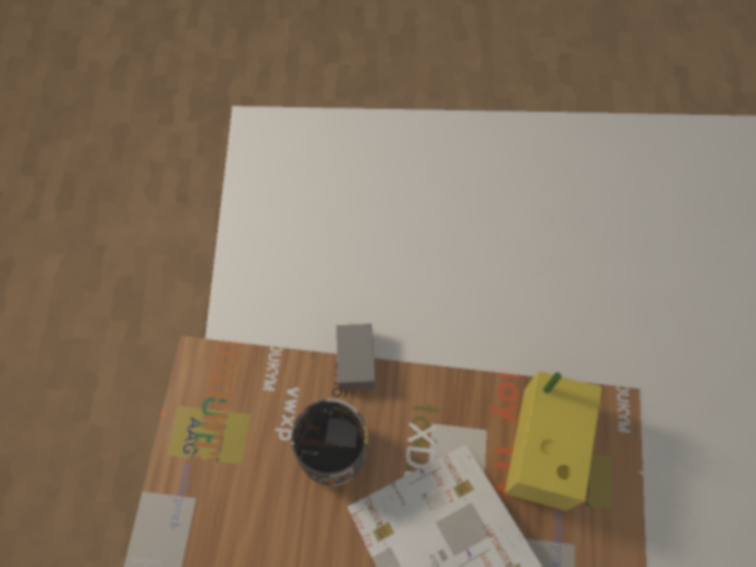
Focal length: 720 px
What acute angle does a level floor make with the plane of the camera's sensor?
25 deg

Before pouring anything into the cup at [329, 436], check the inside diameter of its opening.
5.8 centimetres

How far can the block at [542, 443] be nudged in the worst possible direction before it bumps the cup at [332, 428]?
12.2 centimetres

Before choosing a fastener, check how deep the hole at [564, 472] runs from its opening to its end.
0.7 centimetres

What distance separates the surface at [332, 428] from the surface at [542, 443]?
18.0 centimetres

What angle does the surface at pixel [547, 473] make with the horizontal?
0 deg

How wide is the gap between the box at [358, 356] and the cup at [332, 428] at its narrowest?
2.4 centimetres

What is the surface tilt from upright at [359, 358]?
90 deg

